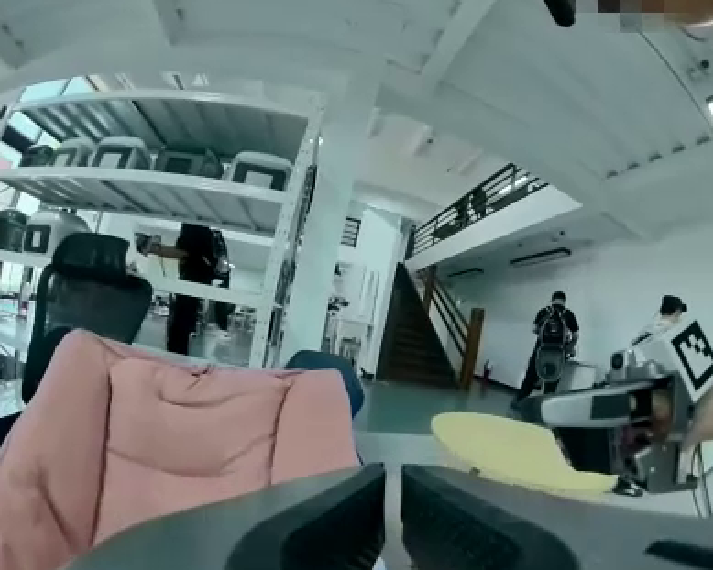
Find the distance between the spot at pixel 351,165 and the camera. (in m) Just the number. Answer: 1.695
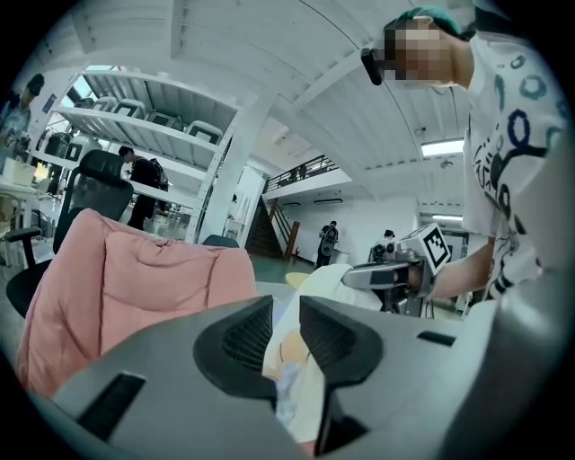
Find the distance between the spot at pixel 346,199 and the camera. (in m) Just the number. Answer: 4.232
